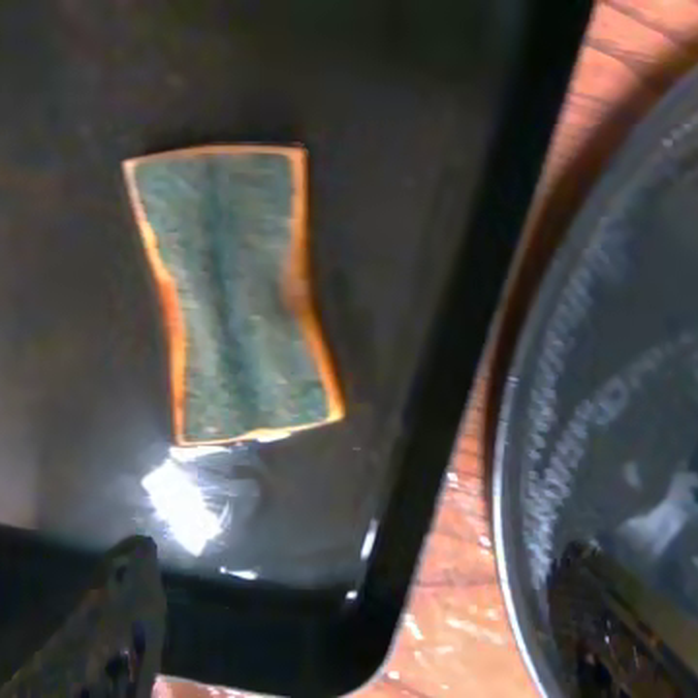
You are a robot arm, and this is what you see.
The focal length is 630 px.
horizontal and vertical fingertip correction for the sponge:
Left by 1.4 in and up by 0.2 in
the sponge camera range:
7.5 in
